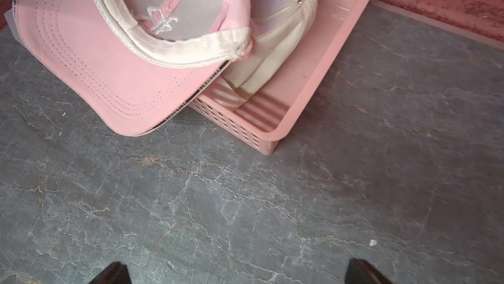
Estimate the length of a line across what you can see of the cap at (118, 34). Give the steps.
Physical size: about 21.1 cm
Opposite edges: (19, 34), (249, 34)
Size in pixels = 249 - 19 = 230 px
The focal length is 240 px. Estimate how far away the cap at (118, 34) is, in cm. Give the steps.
Distance = focal length * physical size / size in pixels = 240 * 21.1 / 230 = 22.0 cm
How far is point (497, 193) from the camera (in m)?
0.24
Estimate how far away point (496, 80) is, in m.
0.28
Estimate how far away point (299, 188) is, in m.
0.27
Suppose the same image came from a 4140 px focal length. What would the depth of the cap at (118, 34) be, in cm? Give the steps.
Distance = focal length * physical size / size in pixels = 4140 * 21.1 / 230 = 379.8 cm
